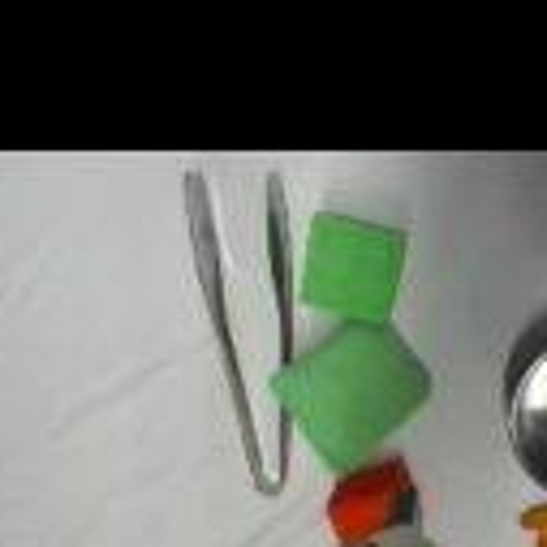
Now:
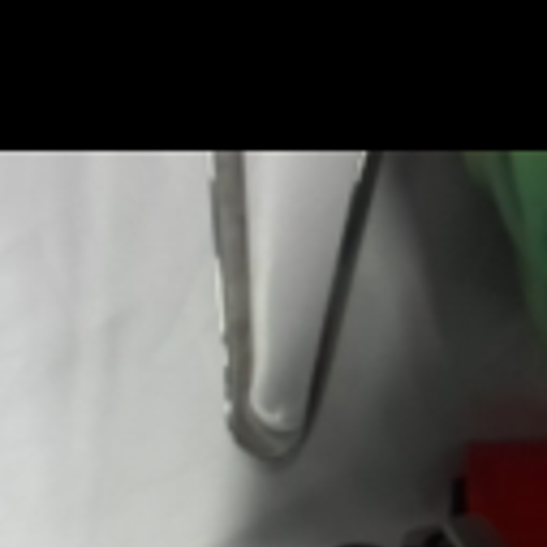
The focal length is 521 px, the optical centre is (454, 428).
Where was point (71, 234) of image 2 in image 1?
[191, 429]
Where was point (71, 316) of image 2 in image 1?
[194, 455]
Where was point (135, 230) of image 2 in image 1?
[211, 424]
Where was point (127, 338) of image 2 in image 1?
[213, 459]
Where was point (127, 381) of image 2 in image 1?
[216, 473]
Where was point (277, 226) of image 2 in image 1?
[257, 416]
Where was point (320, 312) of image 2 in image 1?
[278, 441]
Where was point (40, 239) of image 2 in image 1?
[181, 432]
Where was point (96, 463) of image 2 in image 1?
[210, 503]
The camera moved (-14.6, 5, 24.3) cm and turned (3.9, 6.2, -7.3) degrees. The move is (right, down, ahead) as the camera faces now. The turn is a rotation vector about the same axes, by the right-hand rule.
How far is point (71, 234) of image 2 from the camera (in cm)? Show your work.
Same point in image 1: (191, 429)
Lens distortion: small
Without the rotation = (191, 429) rotated by (-3.9, -6.2, 7.3) degrees = (116, 426)
Shift in y = 426 - 234 = 192 px
Pixels from centre = 426 - 428 = -2 px
Depth = (focal length * move down - pixels from centre * move ahead) / shift = (521 * 5 - (-2) * 24.3) / 192 = (2605 - (-48.6)) / 192 = 2653.6 / 192 = 13.8 cm
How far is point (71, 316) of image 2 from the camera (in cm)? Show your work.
Same point in image 1: (194, 455)
Lens distortion: small
Without the rotation = (194, 455) rotated by (-3.9, -6.2, 7.3) degrees = (114, 454)
Shift in y = 454 - 316 = 138 px
Pixels from centre = 454 - 428 = 26 px
Depth = (focal length * move down - pixels from centre * move ahead) / shift = (521 * 5 - 26 * 24.3) / 138 = (2605 - 631.8) / 138 = 1973.2 / 138 = 14.3 cm
